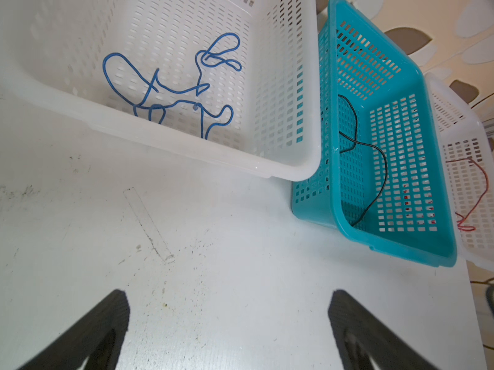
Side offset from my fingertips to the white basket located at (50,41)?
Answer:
13.4 cm to the left
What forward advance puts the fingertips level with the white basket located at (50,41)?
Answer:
12.1 cm
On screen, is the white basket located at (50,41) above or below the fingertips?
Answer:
above
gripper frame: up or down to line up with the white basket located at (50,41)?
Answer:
up
